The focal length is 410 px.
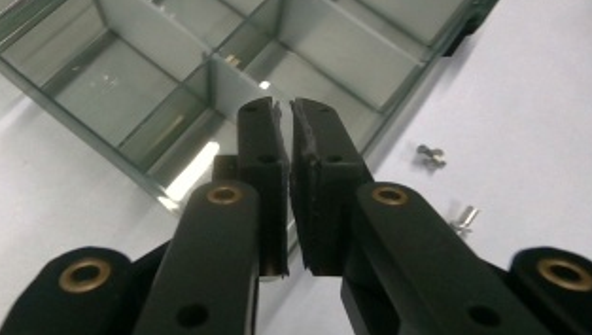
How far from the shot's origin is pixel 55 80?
17.2cm

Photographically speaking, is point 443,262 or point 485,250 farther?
point 485,250

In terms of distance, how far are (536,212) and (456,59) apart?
84 millimetres

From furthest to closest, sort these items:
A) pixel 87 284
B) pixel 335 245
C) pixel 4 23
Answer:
pixel 4 23
pixel 335 245
pixel 87 284

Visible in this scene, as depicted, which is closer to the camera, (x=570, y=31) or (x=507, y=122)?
(x=507, y=122)

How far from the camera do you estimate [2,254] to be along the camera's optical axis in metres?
0.147

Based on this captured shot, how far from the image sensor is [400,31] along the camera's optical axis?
0.710 feet

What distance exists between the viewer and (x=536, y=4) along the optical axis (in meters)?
0.242

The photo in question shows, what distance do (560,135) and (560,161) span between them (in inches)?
0.57

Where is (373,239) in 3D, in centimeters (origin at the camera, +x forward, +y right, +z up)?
(7.1, 1.3, -1.2)

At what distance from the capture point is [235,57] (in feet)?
0.549

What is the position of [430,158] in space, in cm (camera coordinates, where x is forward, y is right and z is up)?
(19.3, 6.0, 0.4)

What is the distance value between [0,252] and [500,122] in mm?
229

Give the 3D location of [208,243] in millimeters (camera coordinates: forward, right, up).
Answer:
(64, -14, -12)

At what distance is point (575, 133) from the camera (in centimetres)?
21.8

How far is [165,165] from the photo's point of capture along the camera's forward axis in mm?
170

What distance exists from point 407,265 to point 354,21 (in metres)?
0.122

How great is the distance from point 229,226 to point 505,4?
0.766 ft

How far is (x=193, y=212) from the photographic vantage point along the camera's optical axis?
0.235ft

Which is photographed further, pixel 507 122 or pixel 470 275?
pixel 507 122

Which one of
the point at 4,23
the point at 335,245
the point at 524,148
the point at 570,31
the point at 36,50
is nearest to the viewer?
the point at 335,245

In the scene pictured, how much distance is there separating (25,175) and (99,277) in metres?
0.129

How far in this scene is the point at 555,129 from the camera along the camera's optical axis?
21.6cm
